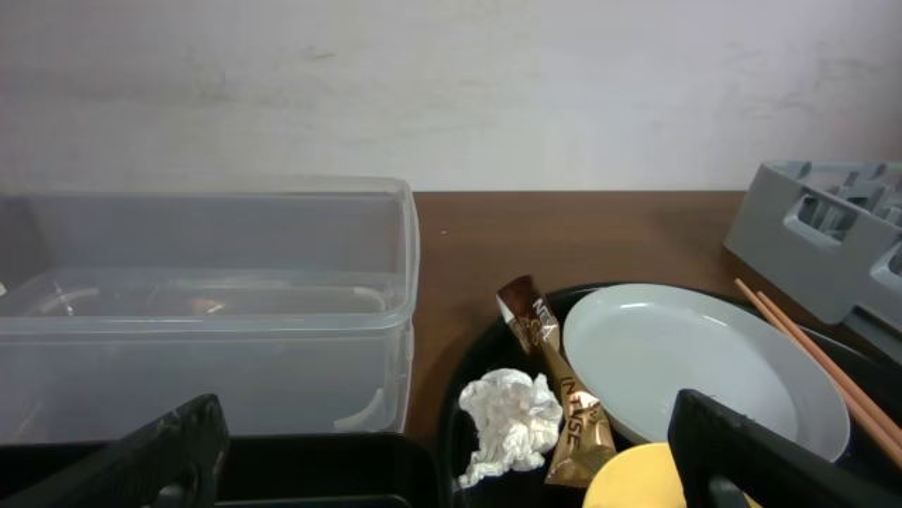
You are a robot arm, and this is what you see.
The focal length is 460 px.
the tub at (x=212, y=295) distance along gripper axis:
0.271 m
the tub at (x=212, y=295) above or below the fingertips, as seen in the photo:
above
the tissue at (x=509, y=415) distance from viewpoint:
0.277 m
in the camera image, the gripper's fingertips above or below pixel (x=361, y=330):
below
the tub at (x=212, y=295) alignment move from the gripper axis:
0.210 m to the left / 0.135 m down
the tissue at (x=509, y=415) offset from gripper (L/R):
0.035 m to the right
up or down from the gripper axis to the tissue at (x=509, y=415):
down
